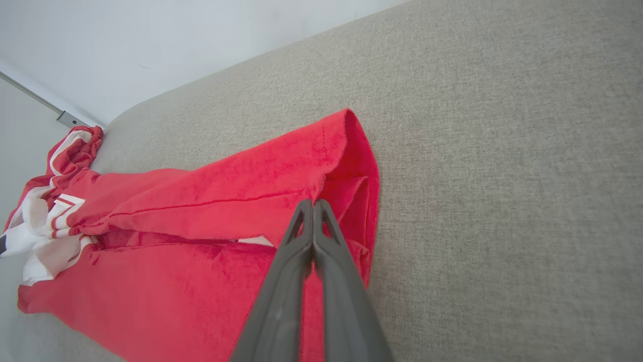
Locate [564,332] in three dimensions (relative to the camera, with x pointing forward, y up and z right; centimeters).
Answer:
(8.4, -5.6, 8.8)

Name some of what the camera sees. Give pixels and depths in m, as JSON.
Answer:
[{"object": "hem", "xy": [352, 166], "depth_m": 0.133}]

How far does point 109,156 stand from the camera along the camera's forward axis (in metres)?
0.378

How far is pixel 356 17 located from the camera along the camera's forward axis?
1.372 ft

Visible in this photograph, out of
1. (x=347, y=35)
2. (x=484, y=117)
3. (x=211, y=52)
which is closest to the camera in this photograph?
(x=484, y=117)

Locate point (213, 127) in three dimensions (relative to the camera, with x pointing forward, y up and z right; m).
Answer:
(0.263, 0.055, -0.114)

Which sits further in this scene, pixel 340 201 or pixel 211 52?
pixel 211 52

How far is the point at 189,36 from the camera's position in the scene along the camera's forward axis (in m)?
0.516

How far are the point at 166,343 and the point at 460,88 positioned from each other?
235mm

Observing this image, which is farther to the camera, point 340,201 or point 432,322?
point 340,201

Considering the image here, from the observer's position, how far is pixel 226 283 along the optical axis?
13.8 cm

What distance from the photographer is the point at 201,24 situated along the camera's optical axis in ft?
1.594

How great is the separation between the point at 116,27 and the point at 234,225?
2.184 feet

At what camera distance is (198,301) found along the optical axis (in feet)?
0.461

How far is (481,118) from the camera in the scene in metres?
0.137

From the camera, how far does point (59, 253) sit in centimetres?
22.3

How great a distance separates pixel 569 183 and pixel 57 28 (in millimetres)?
948

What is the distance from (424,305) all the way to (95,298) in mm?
246
